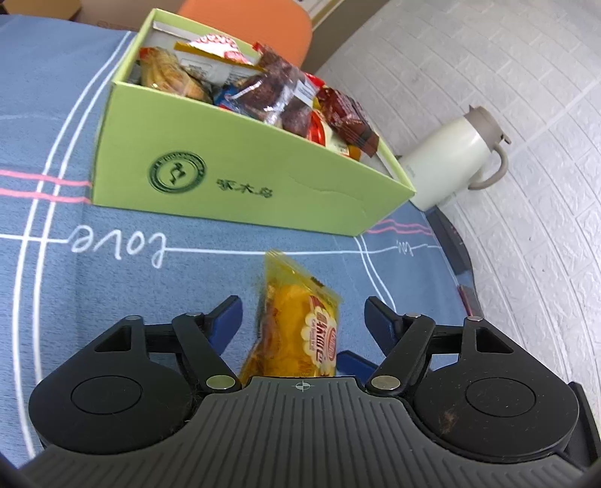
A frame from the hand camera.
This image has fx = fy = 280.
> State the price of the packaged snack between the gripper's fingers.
Can't tell from the photo.
> Determine whether the green snack box at (x=244, y=176) or the spot at (x=279, y=50) is closer to the camera.
The green snack box at (x=244, y=176)
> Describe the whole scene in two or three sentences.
A black two-fingered gripper is positioned around a yellow wrapped snack on a table covered with a blue patterned cloth. Behind it is a light green box filled with assorted packaged snacks. A cream-coloured jug-like vessel with a handle stands near a white brick-patterned wall.
> Pick the nearer of the cream kettle at (x=450, y=165) and the spot at (x=346, y=344).
The spot at (x=346, y=344)
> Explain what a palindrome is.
A palindrome is a word or phrase that reads the same forwards and backwards, such as "level".
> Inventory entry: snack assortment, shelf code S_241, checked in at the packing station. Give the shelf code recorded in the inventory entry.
S_241
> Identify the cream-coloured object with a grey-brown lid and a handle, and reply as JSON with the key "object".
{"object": "kettle or jug"}
